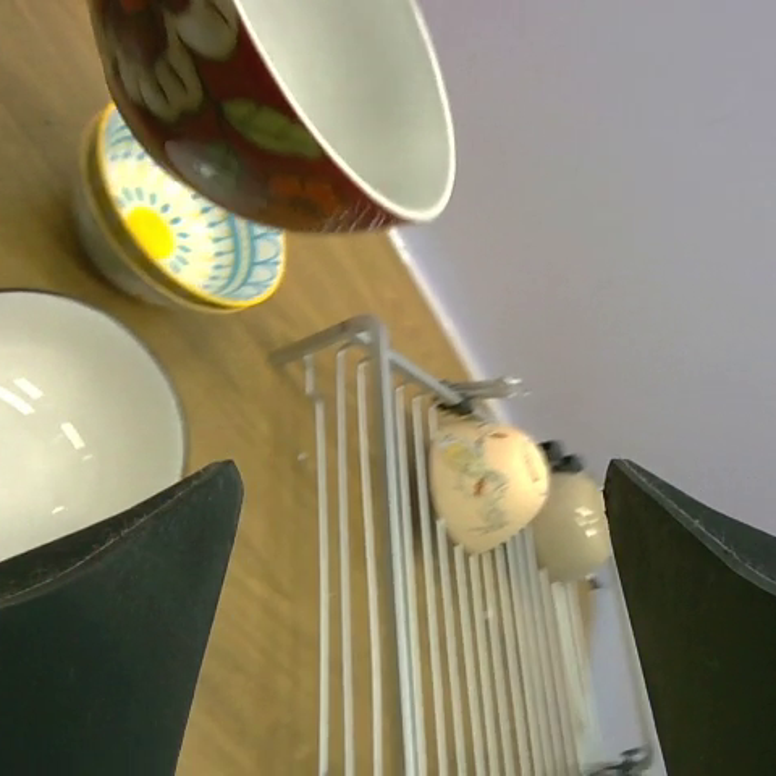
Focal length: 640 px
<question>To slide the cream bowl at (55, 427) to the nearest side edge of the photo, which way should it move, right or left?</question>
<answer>left</answer>
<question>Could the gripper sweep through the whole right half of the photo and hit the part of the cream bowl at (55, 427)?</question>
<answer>no</answer>
